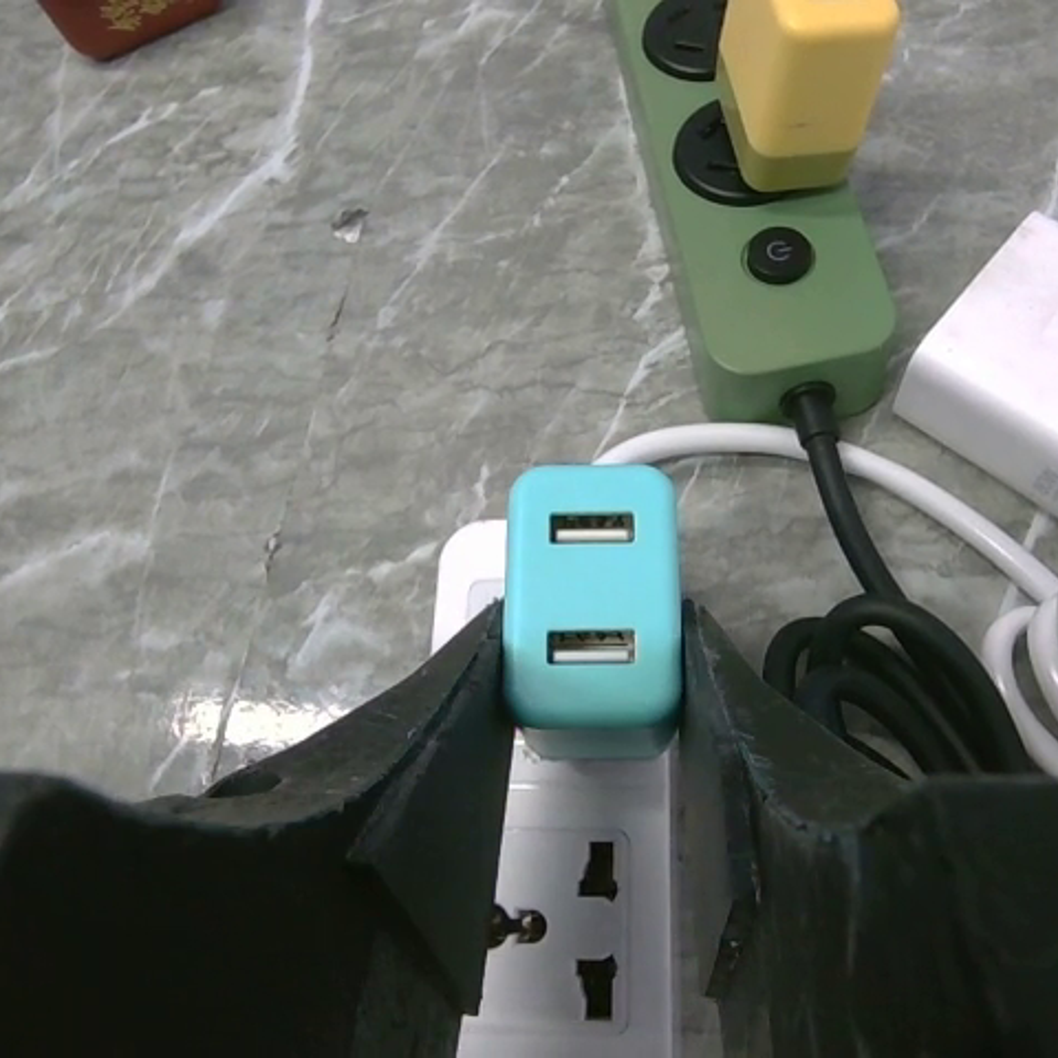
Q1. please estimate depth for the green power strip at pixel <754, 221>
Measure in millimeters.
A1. About 215mm

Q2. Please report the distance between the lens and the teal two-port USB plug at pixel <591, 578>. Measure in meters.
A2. About 0.130m

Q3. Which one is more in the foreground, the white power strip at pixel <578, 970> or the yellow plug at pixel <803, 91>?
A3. The white power strip

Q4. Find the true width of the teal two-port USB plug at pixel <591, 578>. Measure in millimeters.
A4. About 26mm

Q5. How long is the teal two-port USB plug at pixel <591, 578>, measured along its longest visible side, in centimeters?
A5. About 4.1cm

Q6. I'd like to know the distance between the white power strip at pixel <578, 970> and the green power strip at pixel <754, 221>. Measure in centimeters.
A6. About 17.2cm

